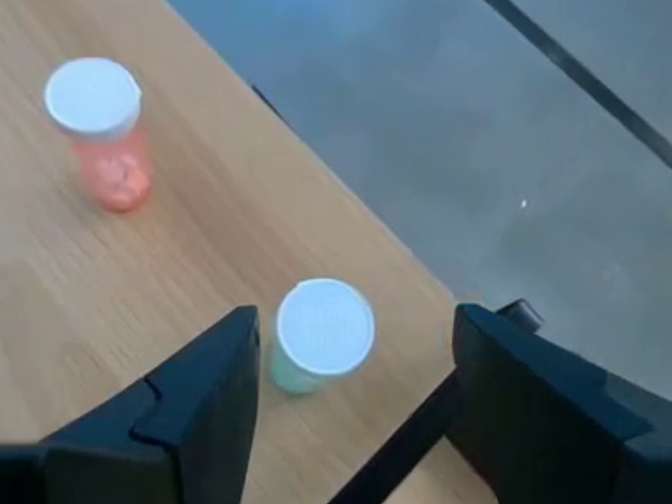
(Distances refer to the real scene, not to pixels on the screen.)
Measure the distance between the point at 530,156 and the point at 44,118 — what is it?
1468 mm

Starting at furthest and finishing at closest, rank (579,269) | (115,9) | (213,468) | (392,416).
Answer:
(579,269)
(115,9)
(392,416)
(213,468)

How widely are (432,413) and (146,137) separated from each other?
6.05 inches

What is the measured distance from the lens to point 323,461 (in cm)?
19.6

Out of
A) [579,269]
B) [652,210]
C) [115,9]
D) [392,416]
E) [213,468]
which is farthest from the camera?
[652,210]

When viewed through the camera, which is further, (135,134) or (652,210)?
(652,210)

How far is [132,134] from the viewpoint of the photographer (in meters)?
0.17

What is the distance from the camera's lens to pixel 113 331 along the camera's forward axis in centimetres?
19.8

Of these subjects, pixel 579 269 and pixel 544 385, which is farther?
pixel 579 269

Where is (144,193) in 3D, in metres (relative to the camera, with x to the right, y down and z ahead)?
(-0.074, -0.023, 0.213)

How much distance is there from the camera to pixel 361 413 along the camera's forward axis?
204 mm

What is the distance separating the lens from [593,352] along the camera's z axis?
4.453 feet

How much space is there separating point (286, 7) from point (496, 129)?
0.67m

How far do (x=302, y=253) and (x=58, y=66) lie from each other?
0.435ft

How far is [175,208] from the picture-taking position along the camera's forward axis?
8.59 inches

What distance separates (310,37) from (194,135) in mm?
1403

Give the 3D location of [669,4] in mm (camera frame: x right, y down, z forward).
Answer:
(1111, -828, 1876)

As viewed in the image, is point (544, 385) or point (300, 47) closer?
point (544, 385)

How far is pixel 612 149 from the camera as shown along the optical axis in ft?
5.24

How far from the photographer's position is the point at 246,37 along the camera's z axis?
4.866 ft

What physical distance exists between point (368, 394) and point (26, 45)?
204 millimetres

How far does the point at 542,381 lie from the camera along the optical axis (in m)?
0.07

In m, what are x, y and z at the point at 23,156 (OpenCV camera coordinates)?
(-0.123, -0.038, 0.214)
